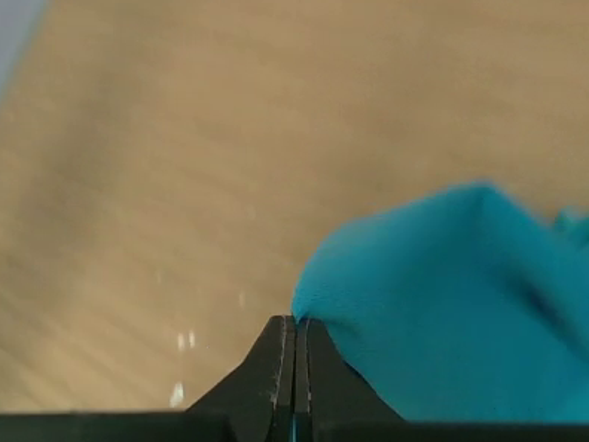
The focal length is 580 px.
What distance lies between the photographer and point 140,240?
0.483 meters

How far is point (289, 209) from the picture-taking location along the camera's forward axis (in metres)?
0.436

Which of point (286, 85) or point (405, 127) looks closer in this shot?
point (405, 127)

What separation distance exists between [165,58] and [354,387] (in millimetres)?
474

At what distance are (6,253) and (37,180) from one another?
73 mm

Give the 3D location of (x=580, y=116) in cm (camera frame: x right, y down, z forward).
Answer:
(18.3, -6.6, 37.1)

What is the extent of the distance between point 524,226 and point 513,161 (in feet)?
0.181

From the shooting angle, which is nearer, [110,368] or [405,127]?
[405,127]

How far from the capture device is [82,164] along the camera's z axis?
20.81 inches

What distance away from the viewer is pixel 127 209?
49.7cm

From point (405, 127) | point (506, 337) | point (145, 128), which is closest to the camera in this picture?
point (506, 337)

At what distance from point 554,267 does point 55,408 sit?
0.399 meters

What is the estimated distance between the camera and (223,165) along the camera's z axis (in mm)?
469

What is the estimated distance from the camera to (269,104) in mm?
466

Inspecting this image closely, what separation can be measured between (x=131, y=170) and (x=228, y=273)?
136 millimetres

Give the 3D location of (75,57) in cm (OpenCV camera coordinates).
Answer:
(-20.8, -15.4, 56.6)

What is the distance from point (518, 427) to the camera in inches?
1.31

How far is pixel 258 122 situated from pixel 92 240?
17.6cm

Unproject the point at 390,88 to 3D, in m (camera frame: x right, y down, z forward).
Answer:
(0.070, -0.095, 0.429)

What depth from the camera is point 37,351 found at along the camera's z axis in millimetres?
497

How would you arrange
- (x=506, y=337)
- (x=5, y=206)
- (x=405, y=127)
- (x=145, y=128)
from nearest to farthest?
(x=506, y=337) < (x=405, y=127) < (x=145, y=128) < (x=5, y=206)

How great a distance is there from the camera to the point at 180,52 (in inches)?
20.28

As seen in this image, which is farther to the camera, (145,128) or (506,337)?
(145,128)
